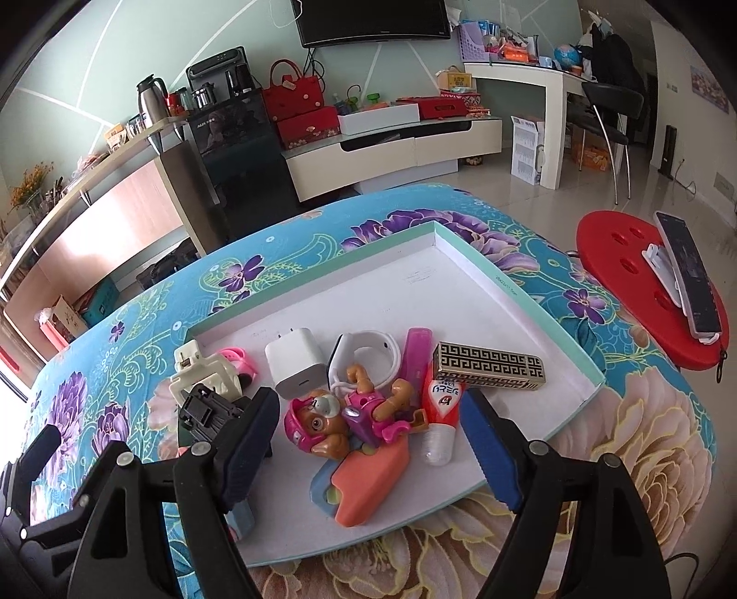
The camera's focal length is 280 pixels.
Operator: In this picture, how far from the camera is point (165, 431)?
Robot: 20.6 centimeters
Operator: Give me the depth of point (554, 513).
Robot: 4.3 centimeters
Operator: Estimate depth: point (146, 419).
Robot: 21.8 centimeters
